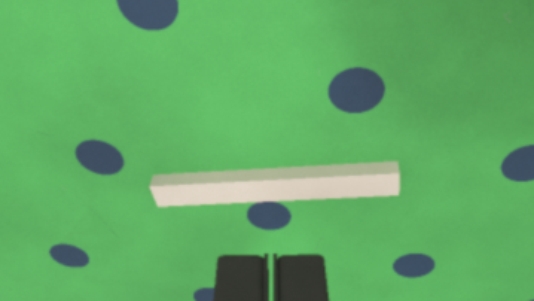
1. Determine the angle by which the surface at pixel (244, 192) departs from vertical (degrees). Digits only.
90
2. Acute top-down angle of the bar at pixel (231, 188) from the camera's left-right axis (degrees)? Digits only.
8
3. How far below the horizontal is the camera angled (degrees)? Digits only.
47
